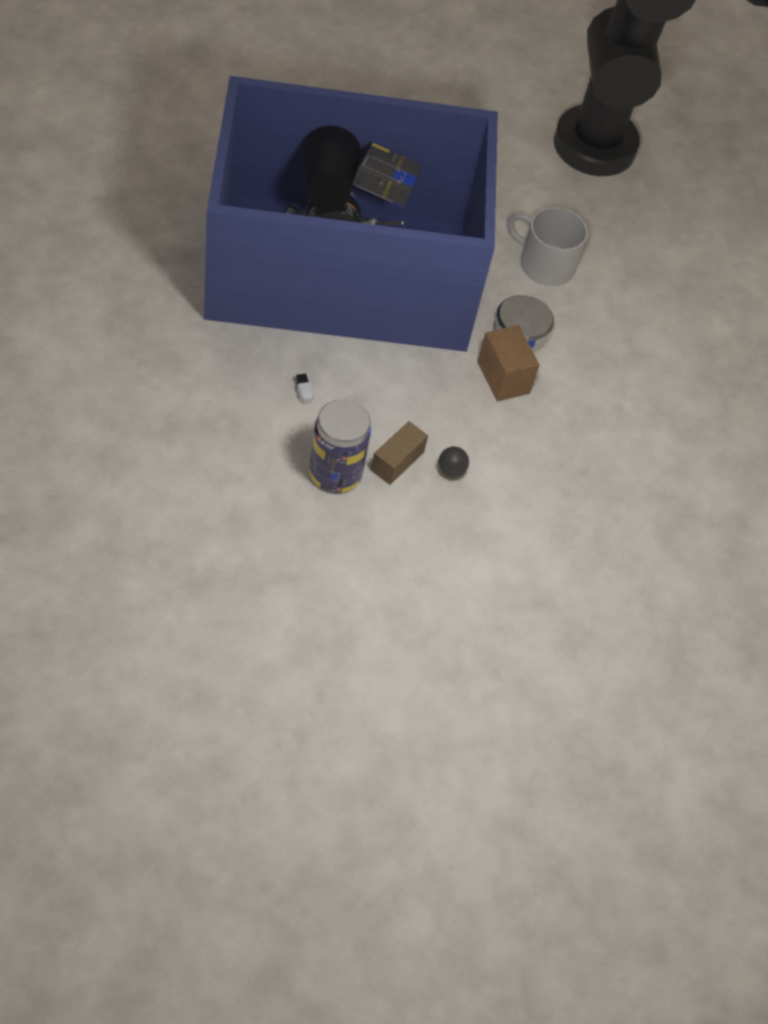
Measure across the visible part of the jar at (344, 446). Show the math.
True size ≈ 7.1 cm
Edge pixels: (312, 441), (367, 450)
Size in the image = sqrt((367 - 312)^2 + (450 - 441)^2) = 56 px
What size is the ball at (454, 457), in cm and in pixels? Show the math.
True size ≈ 4.2 cm
Edge pixels: (454, 446), (454, 477)
Size in the image = 477 - 446 = 31 px
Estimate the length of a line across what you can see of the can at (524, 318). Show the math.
True size ≈ 8.5 cm
Edge pixels: (500, 305), (550, 333)
Size in the image = sqrt((550 - 500)^2 + (333 - 305)^2) = 57 px
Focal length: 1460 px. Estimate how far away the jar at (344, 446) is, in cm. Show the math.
Distance from the camera = focal length * true size / size in the image = 1460 * 7.1 / 56 = 185.1 cm
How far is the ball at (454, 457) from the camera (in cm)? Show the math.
Distance from the camera = focal length * true size / size in the image = 1460 * 4.2 / 31 = 197.8 cm
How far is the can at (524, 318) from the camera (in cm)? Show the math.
Distance from the camera = focal length * true size / size in the image = 1460 * 8.5 / 57 = 217.7 cm
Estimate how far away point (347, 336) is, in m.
2.098
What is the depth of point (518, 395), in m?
2.075
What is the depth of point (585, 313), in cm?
217.8
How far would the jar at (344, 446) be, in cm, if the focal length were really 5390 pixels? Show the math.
Distance from the camera = focal length * true size / size in the image = 5390 * 7.1 / 56 = 683.4 cm
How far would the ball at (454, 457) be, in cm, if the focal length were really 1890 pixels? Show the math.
Distance from the camera = focal length * true size / size in the image = 1890 * 4.2 / 31 = 256.1 cm
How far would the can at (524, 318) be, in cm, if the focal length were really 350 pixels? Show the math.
Distance from the camera = focal length * true size / size in the image = 350 * 8.5 / 57 = 52.2 cm
